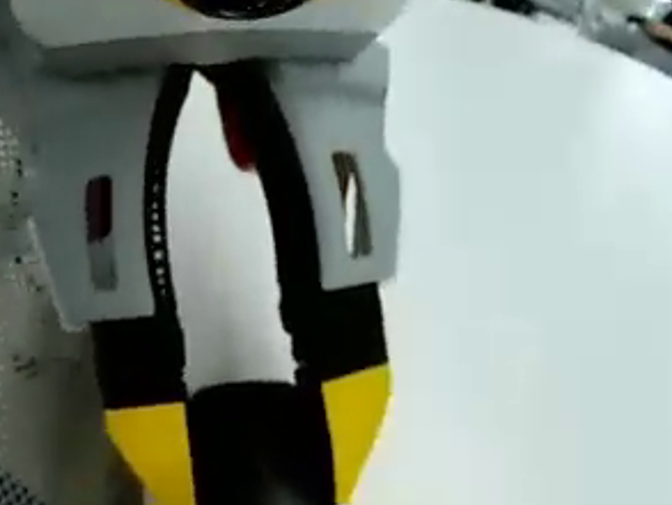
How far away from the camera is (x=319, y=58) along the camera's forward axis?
106mm

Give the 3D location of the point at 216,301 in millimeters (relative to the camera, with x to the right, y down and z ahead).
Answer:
(-46, 19, 185)

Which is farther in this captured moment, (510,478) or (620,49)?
(620,49)

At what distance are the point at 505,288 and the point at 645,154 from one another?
31.8 centimetres

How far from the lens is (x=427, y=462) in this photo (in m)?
0.155

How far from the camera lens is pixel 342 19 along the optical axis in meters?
0.085

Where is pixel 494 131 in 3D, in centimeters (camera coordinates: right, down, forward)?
(11.8, -9.0, 34.0)

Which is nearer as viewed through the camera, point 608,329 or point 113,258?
point 113,258

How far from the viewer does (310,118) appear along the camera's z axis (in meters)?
0.109

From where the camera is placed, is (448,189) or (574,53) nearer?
(448,189)

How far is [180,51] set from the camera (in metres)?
0.089

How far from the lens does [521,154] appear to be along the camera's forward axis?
32.5cm

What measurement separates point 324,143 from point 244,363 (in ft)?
0.301

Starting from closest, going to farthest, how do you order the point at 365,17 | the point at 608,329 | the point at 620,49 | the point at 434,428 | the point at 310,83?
the point at 365,17 → the point at 310,83 → the point at 434,428 → the point at 608,329 → the point at 620,49

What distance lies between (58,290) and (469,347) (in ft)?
0.514

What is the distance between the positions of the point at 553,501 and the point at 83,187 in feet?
0.597

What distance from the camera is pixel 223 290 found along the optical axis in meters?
0.190

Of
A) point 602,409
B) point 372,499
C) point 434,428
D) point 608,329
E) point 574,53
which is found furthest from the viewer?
point 574,53

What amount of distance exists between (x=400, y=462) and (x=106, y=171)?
5.04 inches

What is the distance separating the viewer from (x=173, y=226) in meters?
0.211

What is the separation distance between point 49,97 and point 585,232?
0.288 meters

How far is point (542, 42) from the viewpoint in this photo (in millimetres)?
604

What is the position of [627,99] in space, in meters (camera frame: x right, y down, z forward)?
(0.382, -0.207, 0.529)
